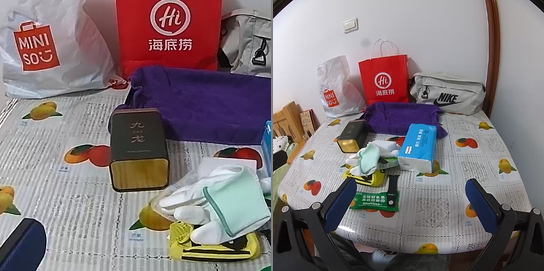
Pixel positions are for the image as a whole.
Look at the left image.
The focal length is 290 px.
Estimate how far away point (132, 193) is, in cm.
41.2
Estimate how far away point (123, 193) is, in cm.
41.0
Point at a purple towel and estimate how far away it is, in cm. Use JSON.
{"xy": [210, 104], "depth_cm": 59.5}
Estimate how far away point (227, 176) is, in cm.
33.1
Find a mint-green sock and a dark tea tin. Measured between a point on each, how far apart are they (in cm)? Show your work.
Mint-green sock: at (236, 205), depth ≈ 31.5 cm
Dark tea tin: at (138, 151), depth ≈ 38.6 cm
Offset in the image plane ≈ 13.0 cm
Depth offset = 38.6 − 31.5 = 7.1 cm
Distance = √(offset in the image plane² + depth offset²) = √(13.0² + 7.1²) = 14.8 cm
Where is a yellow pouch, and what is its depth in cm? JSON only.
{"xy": [219, 247], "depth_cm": 30.9}
